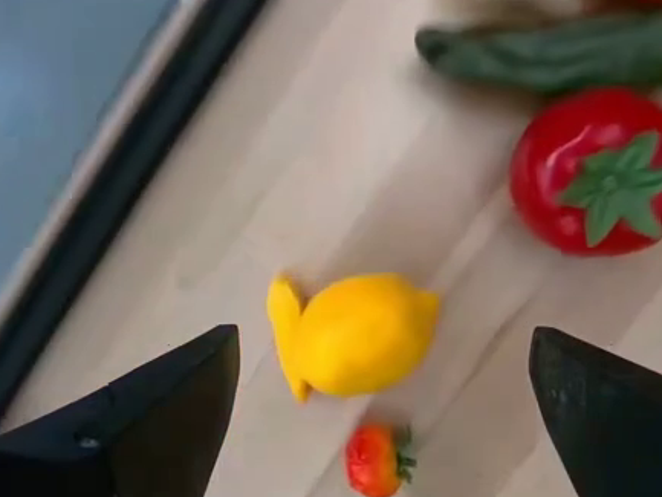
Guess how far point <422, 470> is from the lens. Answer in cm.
25.4 centimeters.
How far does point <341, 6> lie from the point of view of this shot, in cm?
24.8 centimeters.
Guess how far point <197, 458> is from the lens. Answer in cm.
8.1 centimeters.
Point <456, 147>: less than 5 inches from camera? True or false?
False.
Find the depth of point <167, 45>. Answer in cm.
24.6 centimeters.
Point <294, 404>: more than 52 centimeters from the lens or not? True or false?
False.
